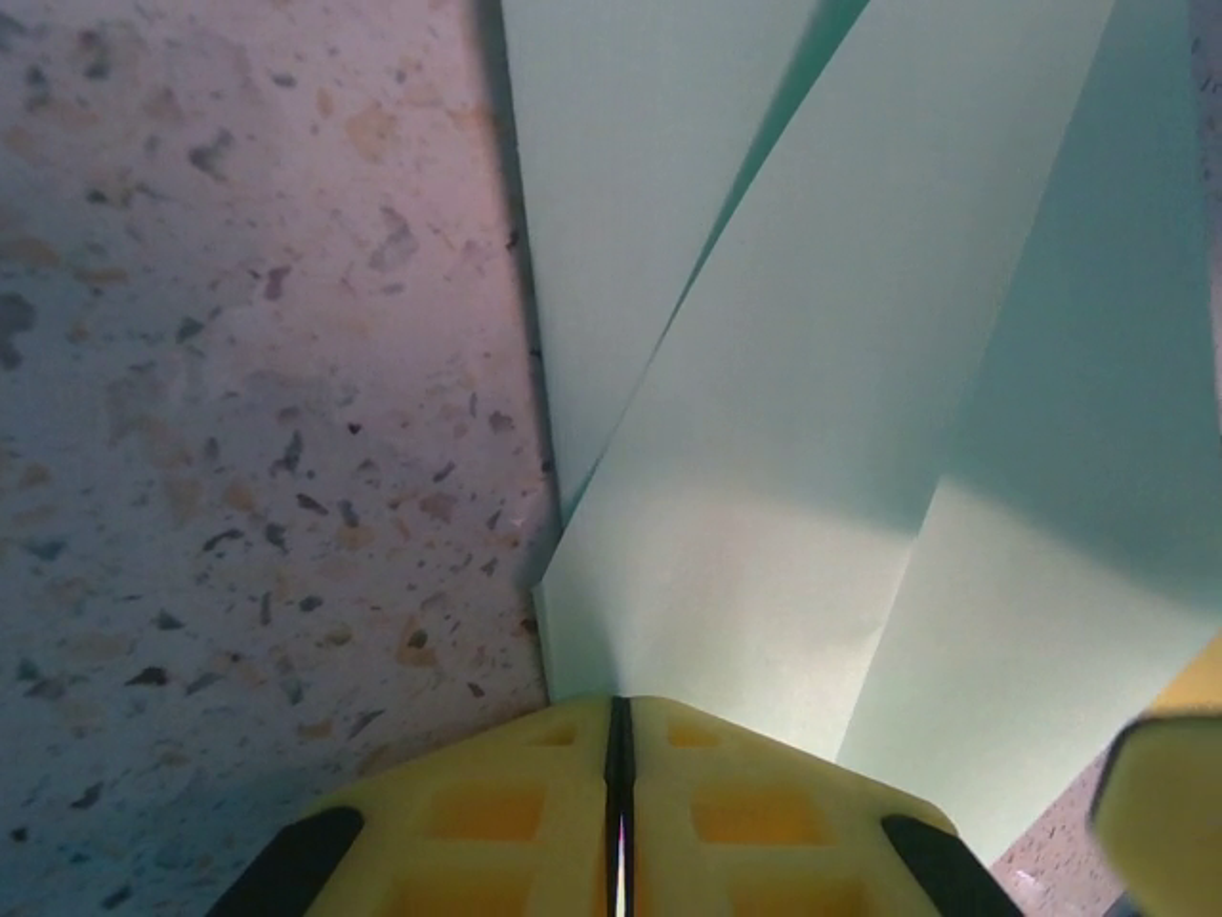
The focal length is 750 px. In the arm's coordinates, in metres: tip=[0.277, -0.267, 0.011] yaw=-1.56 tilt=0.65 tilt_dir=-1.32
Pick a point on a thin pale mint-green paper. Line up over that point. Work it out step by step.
Thin pale mint-green paper: at (722, 577)
Spot straight below the gripper: (611, 722)
Gap right in the picture ~ 0.017 m
Gap up in the picture ~ 0.016 m
Picture right, in the arm's axes = (cos(yaw), sin(yaw)) = (cos(-1.56), sin(-1.56)) = (0.011, -1.000)
Picture up, in the arm's axes = (-sin(yaw), cos(yaw)) = (1.000, 0.011)
Move = gap right * picture right + gap up * picture up = 0.017 * (0.011, -1.000) + 0.016 * (1.000, 0.011) = (0.016, -0.017) m
Goal = tip + move = (0.277, -0.267) + (0.016, -0.017) = (0.293, -0.284) m
Length of the move = sqrt(0.016**2 + (-0.017)**2) = 0.023 m
Lined up already (within 0.02 m)? 0.023 >= 0.02, so no
